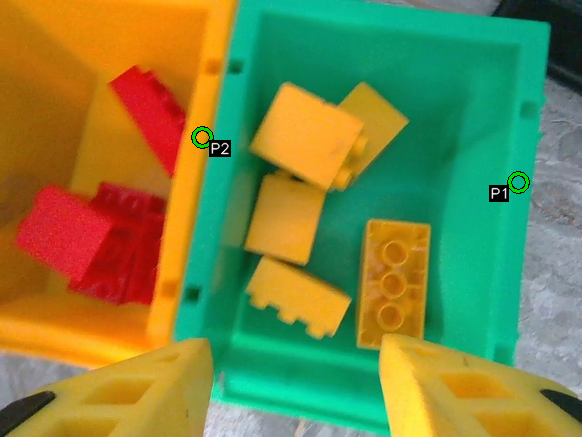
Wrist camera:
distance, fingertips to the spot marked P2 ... 0.089 m.
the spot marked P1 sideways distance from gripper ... 0.081 m right.
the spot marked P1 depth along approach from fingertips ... 0.052 m.
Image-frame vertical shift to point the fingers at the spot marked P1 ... Up.
